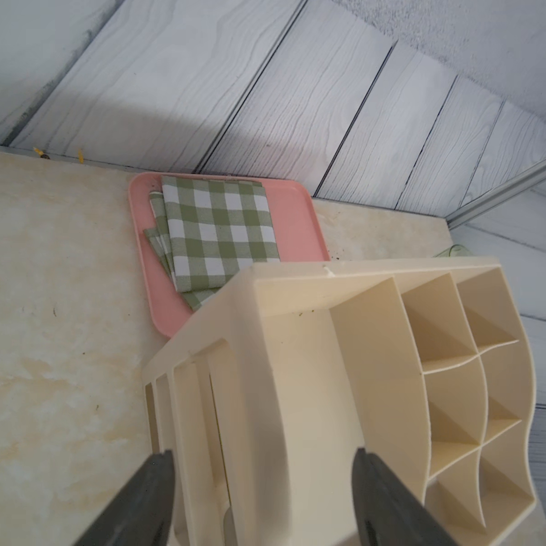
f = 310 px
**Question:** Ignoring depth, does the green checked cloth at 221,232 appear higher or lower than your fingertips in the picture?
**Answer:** Higher.

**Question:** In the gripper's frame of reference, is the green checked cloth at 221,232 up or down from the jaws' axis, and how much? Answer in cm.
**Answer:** 4.1 down

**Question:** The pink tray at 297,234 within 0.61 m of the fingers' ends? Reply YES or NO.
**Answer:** YES.

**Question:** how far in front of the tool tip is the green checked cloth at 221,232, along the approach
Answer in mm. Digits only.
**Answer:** 352

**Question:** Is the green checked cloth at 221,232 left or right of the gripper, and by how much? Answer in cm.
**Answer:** 4.4 to the left

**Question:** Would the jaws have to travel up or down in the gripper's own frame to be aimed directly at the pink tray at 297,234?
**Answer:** down

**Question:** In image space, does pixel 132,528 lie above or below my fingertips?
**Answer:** Below.

